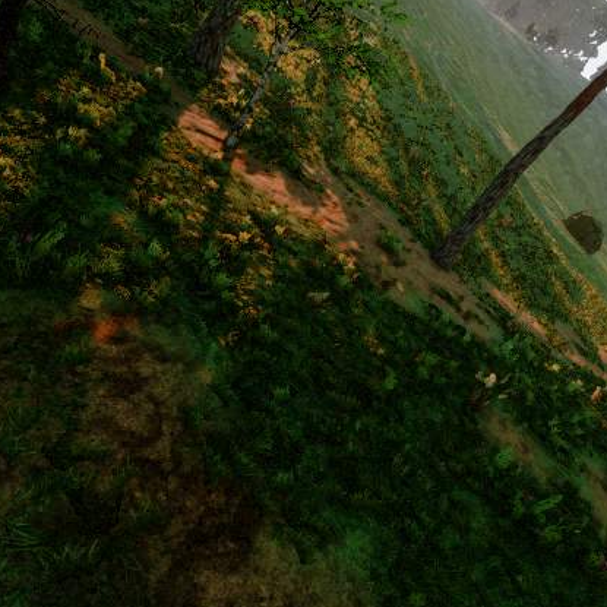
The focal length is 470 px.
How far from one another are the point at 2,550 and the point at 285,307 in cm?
398

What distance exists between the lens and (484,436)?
22.6 ft

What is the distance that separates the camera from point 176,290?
5.28m

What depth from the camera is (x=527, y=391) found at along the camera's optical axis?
9003 mm

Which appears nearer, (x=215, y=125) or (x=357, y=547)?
(x=357, y=547)

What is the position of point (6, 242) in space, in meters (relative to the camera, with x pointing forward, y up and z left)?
(4.40, 0.56, 2.66)

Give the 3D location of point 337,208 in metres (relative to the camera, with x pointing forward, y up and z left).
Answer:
(12.20, 2.51, -0.92)

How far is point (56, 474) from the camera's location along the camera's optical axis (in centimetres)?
317

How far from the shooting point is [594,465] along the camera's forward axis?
8.40 meters

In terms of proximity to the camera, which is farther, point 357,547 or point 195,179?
point 195,179

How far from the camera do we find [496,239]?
24722mm

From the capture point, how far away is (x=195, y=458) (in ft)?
12.7

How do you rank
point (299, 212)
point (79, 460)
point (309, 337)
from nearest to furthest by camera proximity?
point (79, 460)
point (309, 337)
point (299, 212)

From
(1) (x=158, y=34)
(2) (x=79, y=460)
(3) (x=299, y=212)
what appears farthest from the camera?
(1) (x=158, y=34)

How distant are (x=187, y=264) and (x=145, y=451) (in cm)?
274

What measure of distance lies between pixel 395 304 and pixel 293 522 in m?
5.56

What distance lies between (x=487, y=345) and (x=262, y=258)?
5.50m

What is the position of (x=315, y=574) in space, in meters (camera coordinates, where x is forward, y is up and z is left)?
(3.73, -2.11, -0.11)

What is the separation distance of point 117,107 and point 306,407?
6271 millimetres

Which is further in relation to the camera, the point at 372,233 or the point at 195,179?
the point at 372,233

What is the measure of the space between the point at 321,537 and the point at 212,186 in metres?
5.72

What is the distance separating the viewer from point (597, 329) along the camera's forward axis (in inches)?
1088

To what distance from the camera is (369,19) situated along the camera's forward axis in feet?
113
